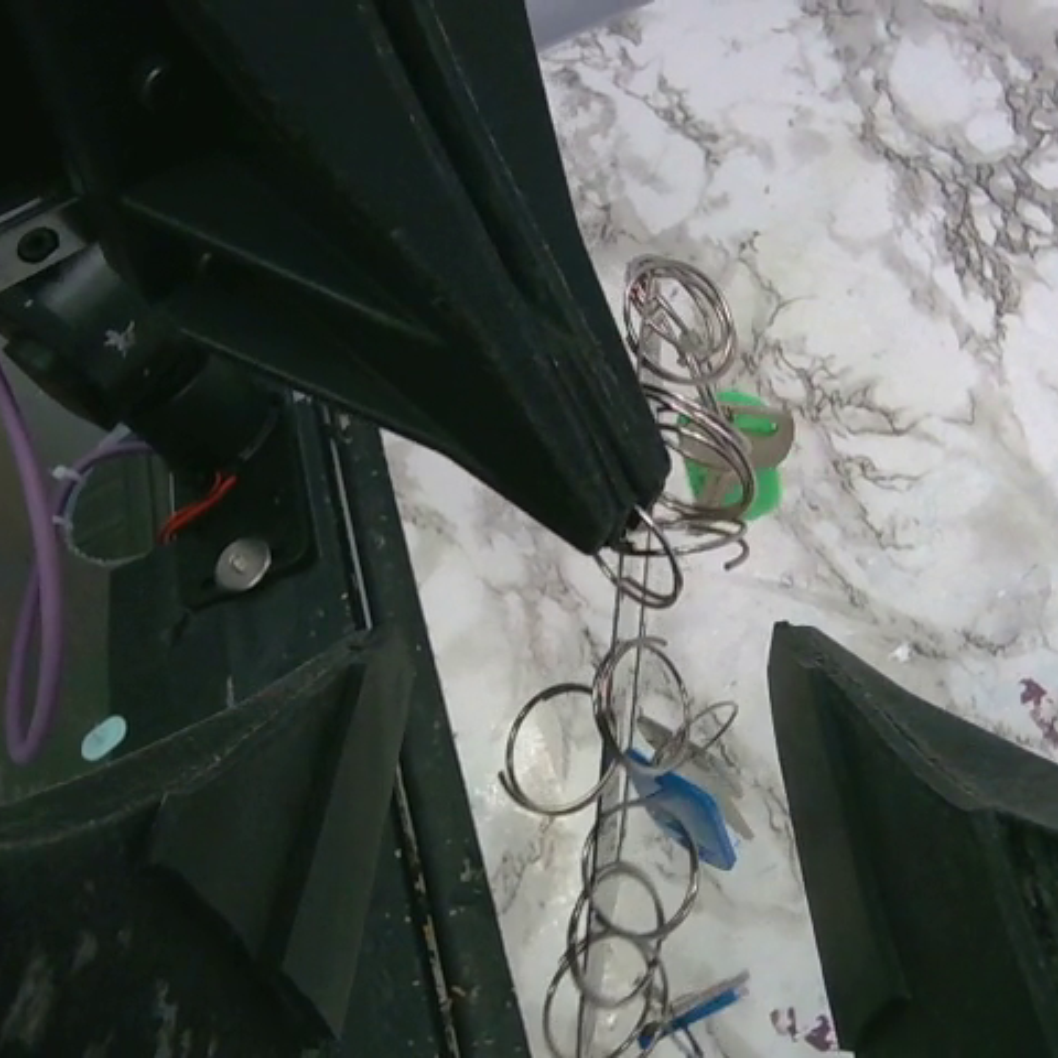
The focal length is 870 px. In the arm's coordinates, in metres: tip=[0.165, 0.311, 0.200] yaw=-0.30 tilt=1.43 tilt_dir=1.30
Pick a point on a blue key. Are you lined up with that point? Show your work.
Blue key: at (693, 810)
Going straight down, the gripper lands at: (725, 865)
Gap right in the picture ≈ -0.010 m
Gap up in the picture ≈ 0.020 m
Picture right, in the arm's axes = (cos(yaw), sin(yaw)) = (cos(-0.30), sin(-0.30)) = (0.955, -0.296)
Picture up, in the arm's axes = (-sin(yaw), cos(yaw)) = (0.296, 0.955)
Move = gap right × picture right + gap up × picture up = -0.010 × (0.955, -0.296) + 0.020 × (0.296, 0.955) = (-0.004, 0.022) m
New position = tip + move = (0.165, 0.311) + (-0.004, 0.022) = (0.161, 0.333) m
Distance to move = √((-0.004)² + 0.022²) = 0.022 m
Lined up (within 0.02 m)? 0.022 ≥ 0.02, so no
